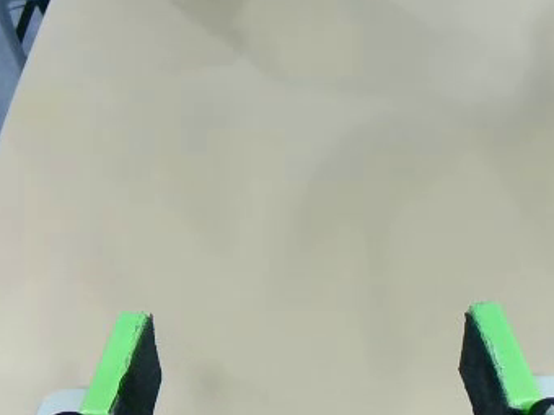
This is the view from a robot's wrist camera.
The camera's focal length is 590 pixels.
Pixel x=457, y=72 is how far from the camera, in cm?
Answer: 44.6 cm
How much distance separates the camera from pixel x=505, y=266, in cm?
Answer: 37.9 cm
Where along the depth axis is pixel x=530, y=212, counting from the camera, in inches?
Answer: 15.5 in
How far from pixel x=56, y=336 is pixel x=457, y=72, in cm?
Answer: 36.0 cm
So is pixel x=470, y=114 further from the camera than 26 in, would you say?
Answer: no
